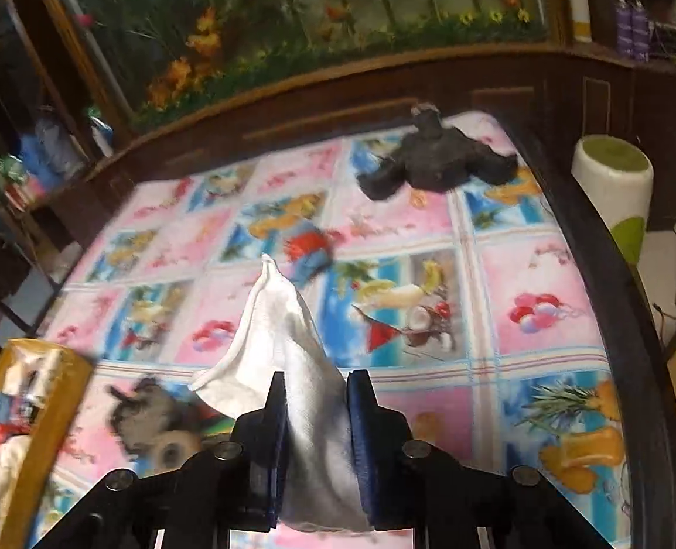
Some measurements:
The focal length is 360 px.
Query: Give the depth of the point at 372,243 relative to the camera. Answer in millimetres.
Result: 389
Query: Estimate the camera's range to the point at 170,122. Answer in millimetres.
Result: 1296
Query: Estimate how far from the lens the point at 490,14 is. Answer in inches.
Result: 36.0
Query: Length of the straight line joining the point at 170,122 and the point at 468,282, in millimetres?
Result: 1428
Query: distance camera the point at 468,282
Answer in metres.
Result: 0.312
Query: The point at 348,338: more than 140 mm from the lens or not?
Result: Yes.
